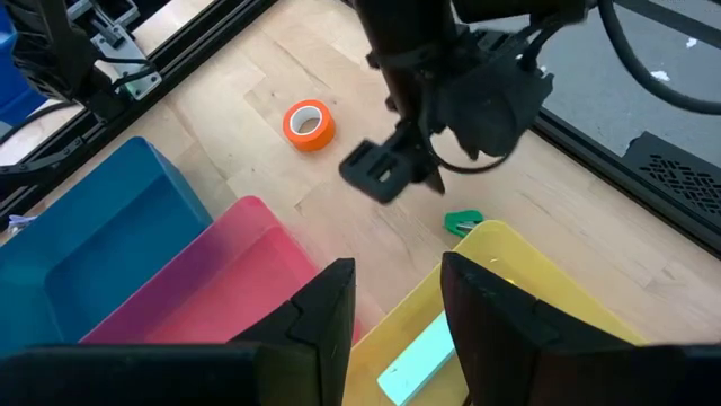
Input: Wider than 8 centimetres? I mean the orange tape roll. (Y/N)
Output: N
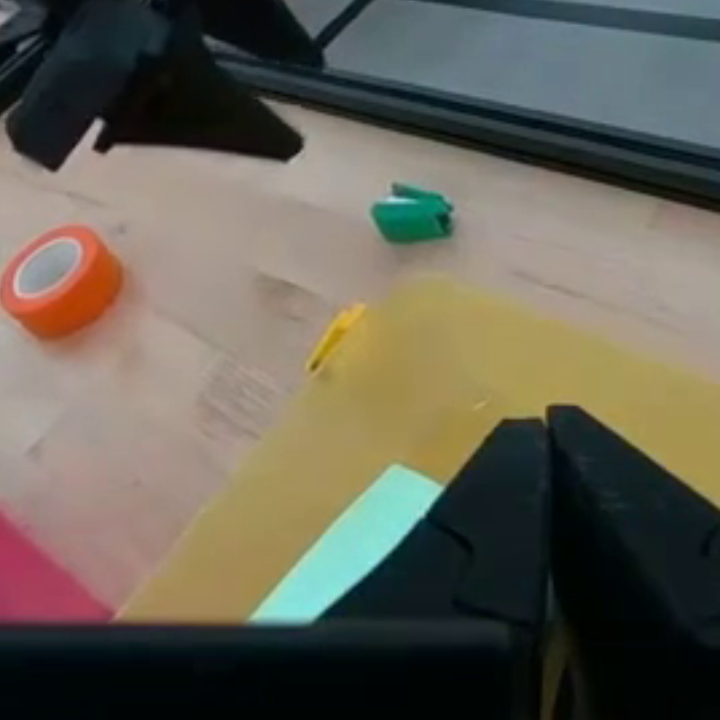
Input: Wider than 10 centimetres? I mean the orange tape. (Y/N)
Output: N
